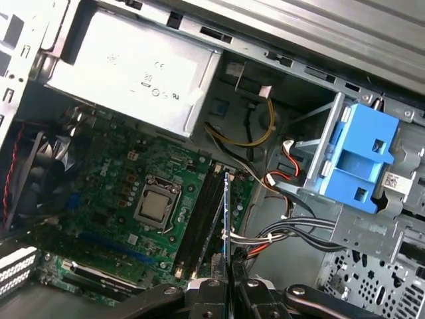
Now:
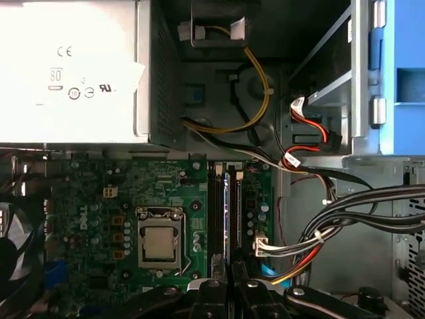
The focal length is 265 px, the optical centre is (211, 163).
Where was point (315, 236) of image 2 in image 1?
[267, 237]
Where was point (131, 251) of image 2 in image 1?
[132, 204]
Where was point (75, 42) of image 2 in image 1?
[166, 62]
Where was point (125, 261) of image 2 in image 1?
[124, 210]
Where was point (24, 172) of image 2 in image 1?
[79, 119]
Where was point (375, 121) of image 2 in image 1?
[322, 174]
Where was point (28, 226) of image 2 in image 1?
[72, 159]
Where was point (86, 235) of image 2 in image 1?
[102, 181]
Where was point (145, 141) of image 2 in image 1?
[187, 136]
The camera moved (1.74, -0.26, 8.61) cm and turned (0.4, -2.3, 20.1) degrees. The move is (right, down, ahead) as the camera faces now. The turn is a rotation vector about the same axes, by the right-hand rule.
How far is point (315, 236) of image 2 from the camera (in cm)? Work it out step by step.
In image 1: (267, 237)
Lens distortion: small
Corrected for the turn = (267, 237) rotated by (-0.4, 2.3, -20.1) degrees = (301, 214)
Shift in y = 214 - 236 = -22 px
Pixels from centre = 214 - 163 = 51 px
Depth = (focal length * move down - pixels from centre * move ahead) / shift = (265 * (-0.26) - 51 * 8.61) / (-22) = (-68.9 - 439.11) / (-22) = -508.01 / (-22) = 23.1 cm
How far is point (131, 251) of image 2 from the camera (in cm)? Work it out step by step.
In image 1: (132, 204)
Lens distortion: small
Corrected for the turn = (132, 204) rotated by (-0.4, 2.3, -20.1) degrees = (162, 228)
Shift in x = 162 - 131 = 31 px
Pixels from centre = 162 - 211 = -49 px
Depth = (focal length * move right - pixels from centre * move ahead) / shift = (265 * 1.74 - (-49) * 8.61) / 31 = (461.1 - (-421.89)) / 31 = 882.99 / 31 = 28.5 cm
